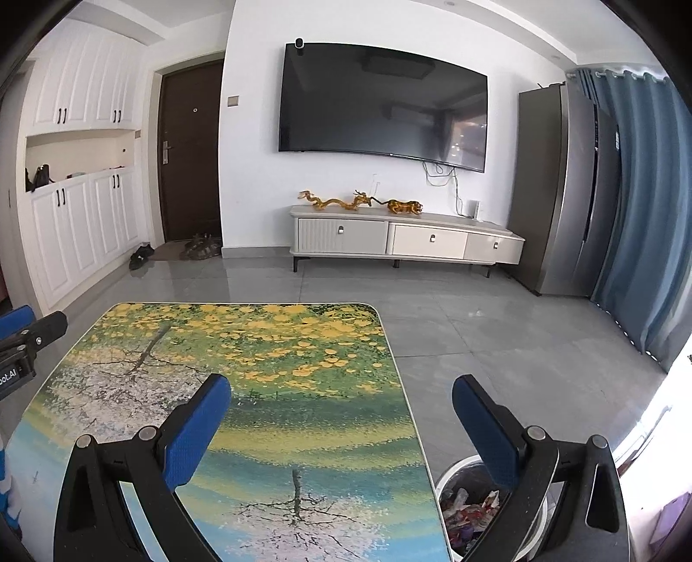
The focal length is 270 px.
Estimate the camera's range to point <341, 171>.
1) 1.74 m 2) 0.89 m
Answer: 1)
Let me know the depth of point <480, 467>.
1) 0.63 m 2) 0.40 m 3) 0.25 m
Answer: 2)
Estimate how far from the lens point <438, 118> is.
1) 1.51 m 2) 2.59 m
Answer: 1)
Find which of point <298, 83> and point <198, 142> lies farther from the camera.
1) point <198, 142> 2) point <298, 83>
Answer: 1)
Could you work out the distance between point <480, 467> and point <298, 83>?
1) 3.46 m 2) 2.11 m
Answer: 2)
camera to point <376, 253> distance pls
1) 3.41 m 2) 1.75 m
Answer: 2)
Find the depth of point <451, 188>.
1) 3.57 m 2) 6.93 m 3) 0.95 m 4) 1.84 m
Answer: 4)
